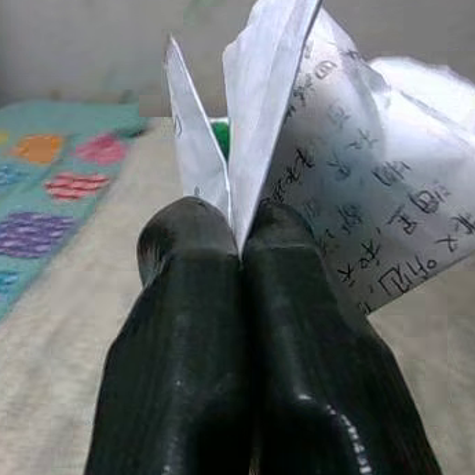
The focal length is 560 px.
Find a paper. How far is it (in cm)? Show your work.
Pixel: (405, 170)
Opposite edges: (249, 19), (436, 273)
Apparent size = √((436 - 249)² + (273 - 19)²) = 315 px
Physical size ≈ 6.1 cm
Depth = focal length · physical size / apparent size = 560 · 6.1 / 315 = 10.8 cm
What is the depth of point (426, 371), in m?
0.62
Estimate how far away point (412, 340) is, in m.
0.67
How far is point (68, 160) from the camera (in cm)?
115.1
